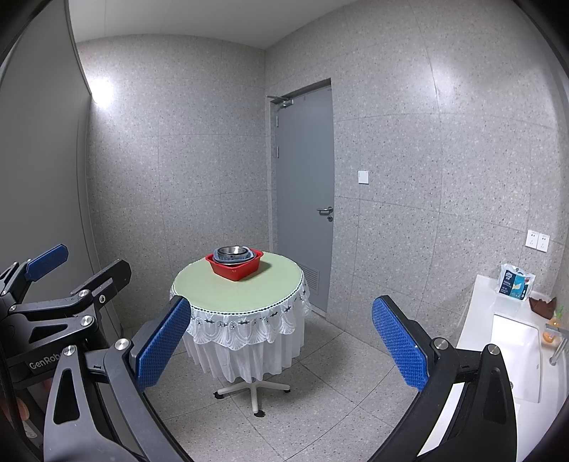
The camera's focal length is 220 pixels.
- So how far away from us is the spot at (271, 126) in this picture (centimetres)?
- 215.0 centimetres
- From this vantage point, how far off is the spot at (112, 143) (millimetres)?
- 1345 millimetres
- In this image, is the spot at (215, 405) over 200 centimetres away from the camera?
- no
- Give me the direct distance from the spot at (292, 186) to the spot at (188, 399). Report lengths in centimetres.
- 206.6 centimetres
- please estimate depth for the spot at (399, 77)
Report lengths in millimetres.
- 990 millimetres
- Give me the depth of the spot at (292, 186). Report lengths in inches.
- 85.4 inches
